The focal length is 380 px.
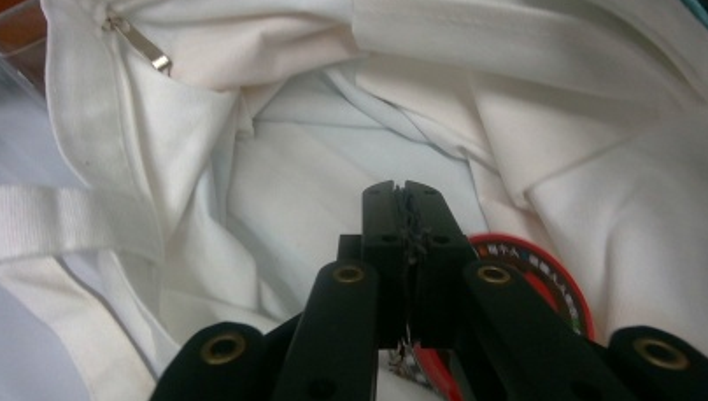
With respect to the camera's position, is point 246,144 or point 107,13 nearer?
point 107,13

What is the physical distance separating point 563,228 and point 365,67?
0.487ft

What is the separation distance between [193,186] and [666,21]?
0.697ft

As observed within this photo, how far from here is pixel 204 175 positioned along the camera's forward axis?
0.190 m

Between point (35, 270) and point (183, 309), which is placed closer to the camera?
point (183, 309)

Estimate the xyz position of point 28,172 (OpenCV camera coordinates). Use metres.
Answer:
(-0.188, -0.016, 0.222)

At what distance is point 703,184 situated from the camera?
162 mm

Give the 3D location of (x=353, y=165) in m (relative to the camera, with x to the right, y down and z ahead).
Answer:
(0.000, -0.022, 0.240)

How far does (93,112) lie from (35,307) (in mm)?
102

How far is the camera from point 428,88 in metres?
0.234

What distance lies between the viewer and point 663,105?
16.9 centimetres

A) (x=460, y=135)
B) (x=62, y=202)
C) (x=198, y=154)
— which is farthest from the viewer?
(x=460, y=135)

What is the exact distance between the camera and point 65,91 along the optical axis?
0.156m

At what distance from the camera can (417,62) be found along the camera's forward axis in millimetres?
233

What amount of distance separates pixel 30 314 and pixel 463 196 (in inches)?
9.45

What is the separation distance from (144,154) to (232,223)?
60 millimetres

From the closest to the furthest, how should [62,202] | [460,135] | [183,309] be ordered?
1. [62,202]
2. [183,309]
3. [460,135]

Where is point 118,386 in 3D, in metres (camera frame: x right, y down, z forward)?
(-0.107, 0.085, 0.175)

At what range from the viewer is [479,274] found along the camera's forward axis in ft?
0.237

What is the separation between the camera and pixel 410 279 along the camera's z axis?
0.080 meters

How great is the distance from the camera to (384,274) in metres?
0.079

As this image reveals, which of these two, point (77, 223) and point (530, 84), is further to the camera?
point (530, 84)

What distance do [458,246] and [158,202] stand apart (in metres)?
0.149
